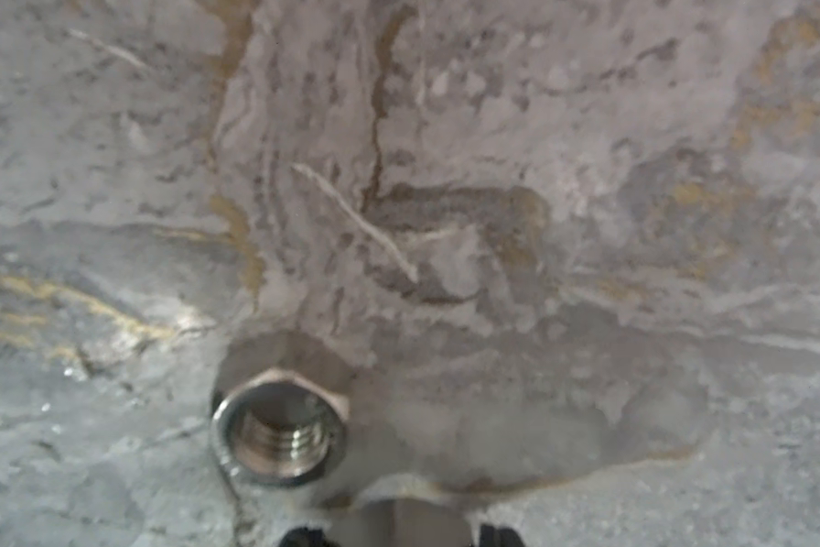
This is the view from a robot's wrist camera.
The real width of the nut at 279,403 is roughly 2.0 cm.
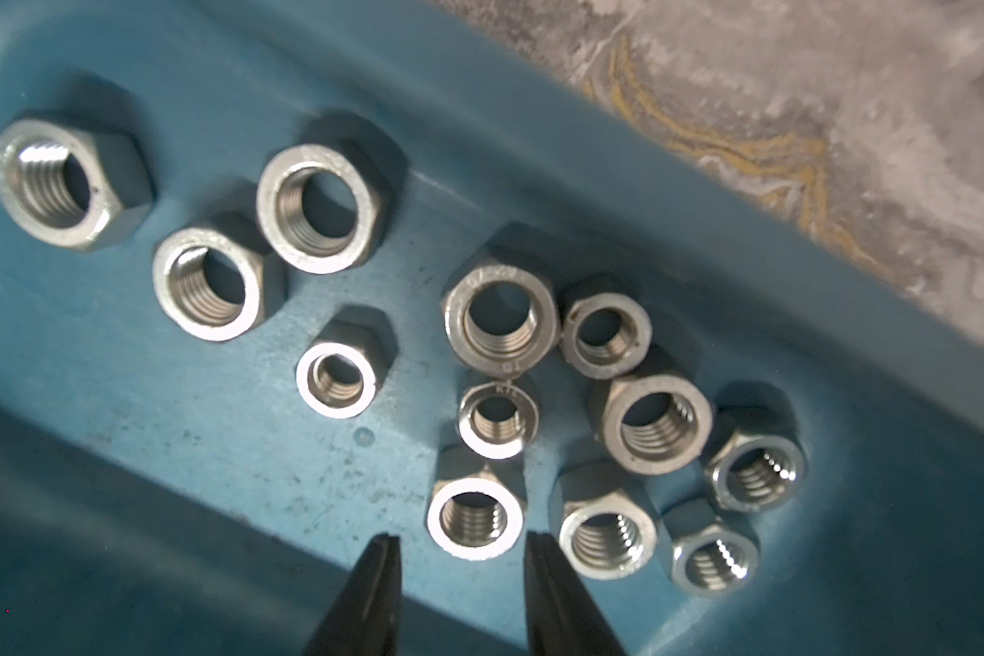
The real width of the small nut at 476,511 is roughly 2.3 cm.
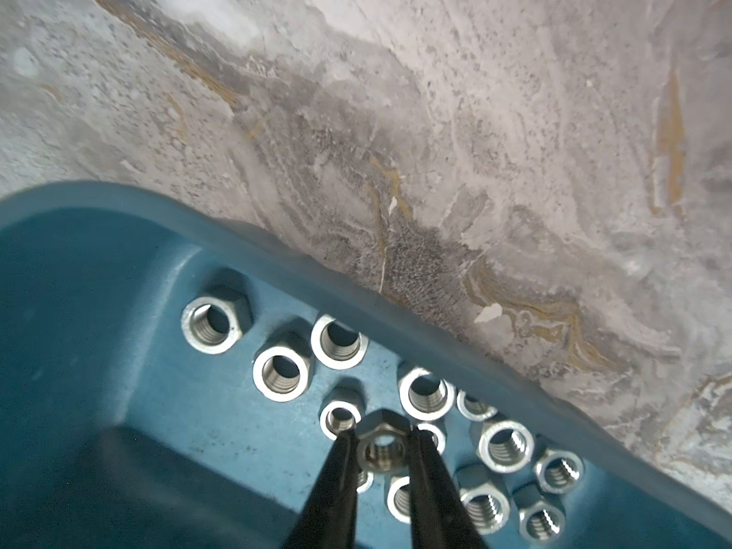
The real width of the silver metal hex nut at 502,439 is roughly 2.6 cm.
